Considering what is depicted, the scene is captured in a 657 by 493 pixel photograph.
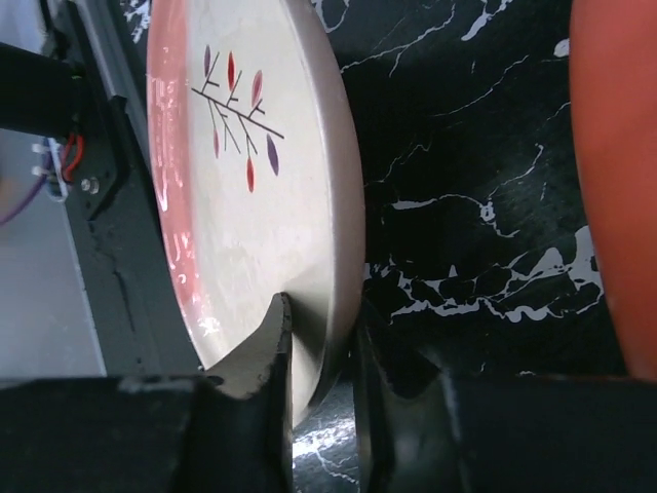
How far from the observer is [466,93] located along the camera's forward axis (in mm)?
150

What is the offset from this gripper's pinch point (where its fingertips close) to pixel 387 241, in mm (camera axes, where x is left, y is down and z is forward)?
(-25, -23, 22)

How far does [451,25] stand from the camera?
0.154m

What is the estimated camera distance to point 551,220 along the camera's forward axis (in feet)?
0.438

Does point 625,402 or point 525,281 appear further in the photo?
point 525,281

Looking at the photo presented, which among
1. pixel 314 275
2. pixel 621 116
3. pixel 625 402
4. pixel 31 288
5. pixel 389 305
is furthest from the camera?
pixel 31 288

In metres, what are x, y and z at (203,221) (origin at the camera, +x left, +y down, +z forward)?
(0.069, -0.016, 0.215)

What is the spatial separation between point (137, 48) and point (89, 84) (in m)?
0.054

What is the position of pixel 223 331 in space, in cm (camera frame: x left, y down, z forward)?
(5.7, 4.2, 21.1)

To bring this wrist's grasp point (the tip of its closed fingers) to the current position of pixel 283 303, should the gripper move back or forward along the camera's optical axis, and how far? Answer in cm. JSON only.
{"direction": "back", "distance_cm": 1.9}

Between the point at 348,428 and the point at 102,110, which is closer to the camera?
the point at 348,428

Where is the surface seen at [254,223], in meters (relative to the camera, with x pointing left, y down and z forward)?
(0.032, -0.011, 0.164)

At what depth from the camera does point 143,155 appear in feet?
0.991

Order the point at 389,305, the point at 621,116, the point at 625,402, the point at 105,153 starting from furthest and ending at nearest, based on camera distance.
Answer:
the point at 105,153
the point at 389,305
the point at 621,116
the point at 625,402

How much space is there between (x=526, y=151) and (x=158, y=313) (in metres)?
0.245

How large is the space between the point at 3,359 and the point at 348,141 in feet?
1.916

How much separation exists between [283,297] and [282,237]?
0.069 ft

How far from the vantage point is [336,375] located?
12.0cm

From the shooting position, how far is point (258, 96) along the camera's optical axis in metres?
0.137

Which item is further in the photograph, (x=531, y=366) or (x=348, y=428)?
(x=348, y=428)

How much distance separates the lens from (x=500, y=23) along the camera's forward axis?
0.468 ft

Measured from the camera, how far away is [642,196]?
0.233 feet

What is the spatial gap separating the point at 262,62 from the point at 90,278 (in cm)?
28.9

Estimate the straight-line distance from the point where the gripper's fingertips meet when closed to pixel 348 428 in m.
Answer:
0.072

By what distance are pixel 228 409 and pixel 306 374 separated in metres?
0.085

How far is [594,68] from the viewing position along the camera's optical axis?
0.080m

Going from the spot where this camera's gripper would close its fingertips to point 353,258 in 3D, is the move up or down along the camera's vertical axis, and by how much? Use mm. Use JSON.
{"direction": "up", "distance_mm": 17}
